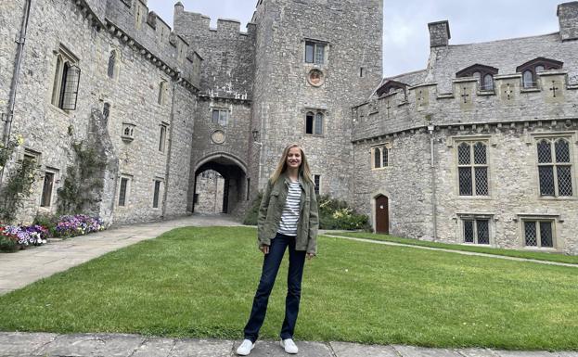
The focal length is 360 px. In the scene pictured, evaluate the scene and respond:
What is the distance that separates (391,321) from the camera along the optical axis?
4.18 meters

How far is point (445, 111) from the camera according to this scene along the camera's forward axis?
17.1 metres

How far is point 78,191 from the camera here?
13.2 meters

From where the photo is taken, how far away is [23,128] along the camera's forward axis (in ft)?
32.7

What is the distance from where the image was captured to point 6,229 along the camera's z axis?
8711 mm

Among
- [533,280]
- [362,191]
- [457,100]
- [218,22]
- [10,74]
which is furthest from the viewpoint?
[218,22]

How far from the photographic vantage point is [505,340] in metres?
3.69

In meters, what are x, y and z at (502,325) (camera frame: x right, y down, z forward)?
(2.48, 1.71, 4.20)

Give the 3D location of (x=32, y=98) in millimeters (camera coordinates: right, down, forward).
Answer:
(-7329, -2284, 10359)

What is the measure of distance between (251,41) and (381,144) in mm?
11246

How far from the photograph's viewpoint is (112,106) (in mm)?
15633

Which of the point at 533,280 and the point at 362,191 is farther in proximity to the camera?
the point at 362,191

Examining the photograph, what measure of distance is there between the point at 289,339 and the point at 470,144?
1616 cm

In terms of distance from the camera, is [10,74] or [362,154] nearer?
[10,74]

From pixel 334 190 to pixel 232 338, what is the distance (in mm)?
17389

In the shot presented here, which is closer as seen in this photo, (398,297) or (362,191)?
(398,297)

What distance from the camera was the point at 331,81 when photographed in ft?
69.9

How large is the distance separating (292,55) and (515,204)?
1368 centimetres

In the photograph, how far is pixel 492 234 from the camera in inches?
627

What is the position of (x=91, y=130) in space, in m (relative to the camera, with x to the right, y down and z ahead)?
(-7.66, -1.87, 14.02)

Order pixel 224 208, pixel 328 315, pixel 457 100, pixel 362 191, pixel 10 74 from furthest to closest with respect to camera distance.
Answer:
pixel 224 208, pixel 362 191, pixel 457 100, pixel 10 74, pixel 328 315

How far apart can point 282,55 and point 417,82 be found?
779 cm

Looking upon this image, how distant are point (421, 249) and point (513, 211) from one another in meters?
6.52
